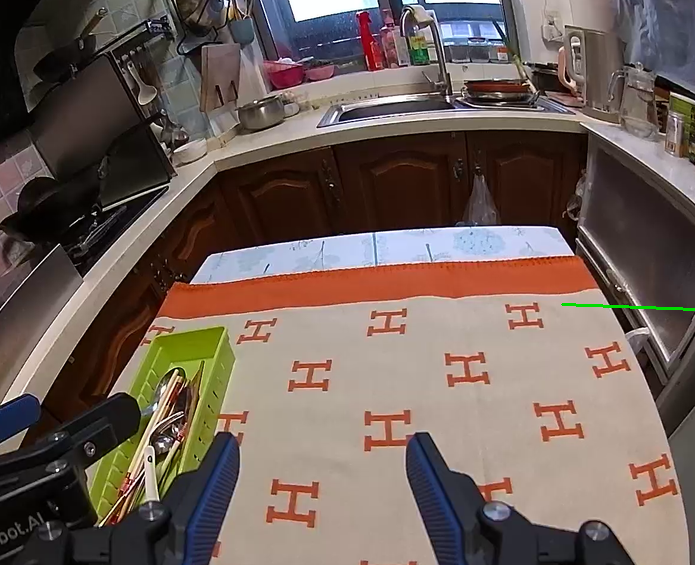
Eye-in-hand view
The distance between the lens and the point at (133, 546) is 0.05 metres.
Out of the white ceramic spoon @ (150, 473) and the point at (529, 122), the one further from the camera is the point at (529, 122).
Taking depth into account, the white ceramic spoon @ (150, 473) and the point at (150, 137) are 0.89 metres apart.
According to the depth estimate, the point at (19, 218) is 0.58 metres from the camera.
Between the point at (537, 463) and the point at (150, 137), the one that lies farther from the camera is the point at (150, 137).
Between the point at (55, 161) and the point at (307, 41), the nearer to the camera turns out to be the point at (55, 161).
